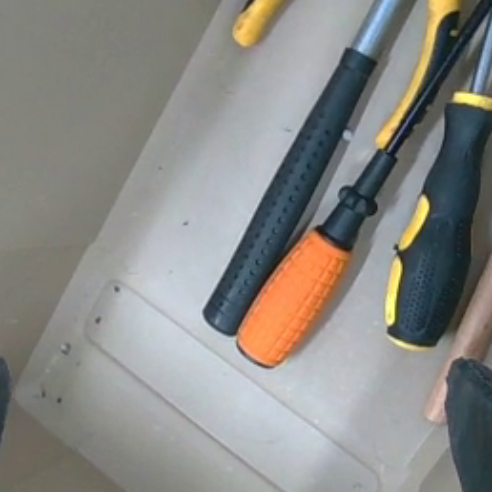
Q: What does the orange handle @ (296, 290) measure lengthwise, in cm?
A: 6.3 centimetres
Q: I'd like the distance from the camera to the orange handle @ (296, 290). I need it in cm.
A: 31.3 centimetres
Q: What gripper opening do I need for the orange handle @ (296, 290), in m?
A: 0.026 metres
